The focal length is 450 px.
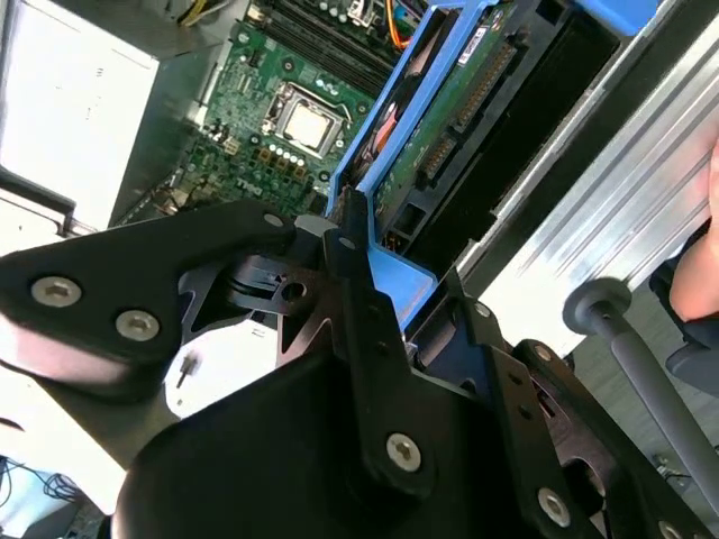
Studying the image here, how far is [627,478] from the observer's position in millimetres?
90

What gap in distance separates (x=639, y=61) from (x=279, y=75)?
27.7cm

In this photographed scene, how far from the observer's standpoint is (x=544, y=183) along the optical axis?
28.3 cm

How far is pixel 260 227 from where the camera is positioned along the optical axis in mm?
106

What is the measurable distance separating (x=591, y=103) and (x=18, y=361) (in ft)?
0.980

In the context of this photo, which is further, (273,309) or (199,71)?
(199,71)

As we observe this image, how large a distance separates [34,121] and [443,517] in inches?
12.87

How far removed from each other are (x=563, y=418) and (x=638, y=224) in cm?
47.2

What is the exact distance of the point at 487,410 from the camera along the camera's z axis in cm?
9.0

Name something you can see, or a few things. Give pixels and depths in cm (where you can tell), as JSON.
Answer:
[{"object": "blue bracket", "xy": [392, 285]}, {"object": "motherboard", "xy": [264, 125], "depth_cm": 41.1}]

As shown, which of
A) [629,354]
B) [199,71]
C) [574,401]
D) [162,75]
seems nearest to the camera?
[574,401]

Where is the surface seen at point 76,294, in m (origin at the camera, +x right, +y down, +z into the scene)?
(-0.044, 0.004, 0.068)

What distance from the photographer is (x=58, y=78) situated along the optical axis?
26.3cm

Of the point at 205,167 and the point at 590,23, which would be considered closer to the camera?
the point at 590,23

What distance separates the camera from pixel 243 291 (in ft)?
0.349

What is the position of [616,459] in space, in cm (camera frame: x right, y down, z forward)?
(5.5, 4.1, 9.4)

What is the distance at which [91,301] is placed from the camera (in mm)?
68

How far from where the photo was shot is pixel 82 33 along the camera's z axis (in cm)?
25.1
